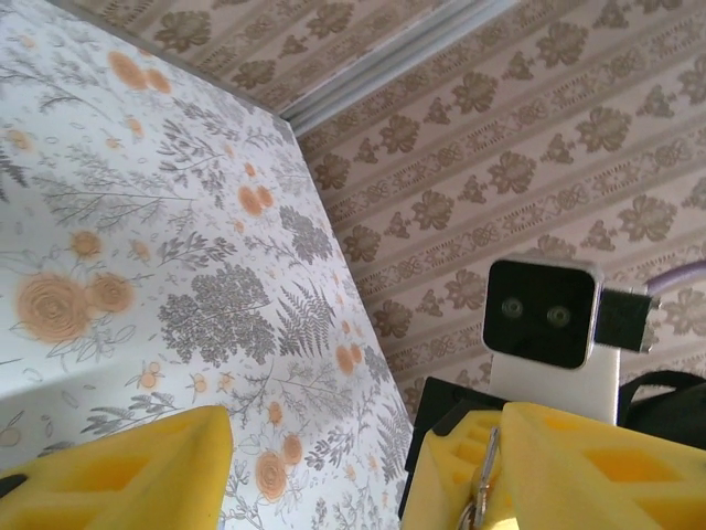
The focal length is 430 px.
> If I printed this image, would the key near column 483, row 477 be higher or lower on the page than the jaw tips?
lower
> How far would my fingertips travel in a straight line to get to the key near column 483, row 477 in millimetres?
48 mm
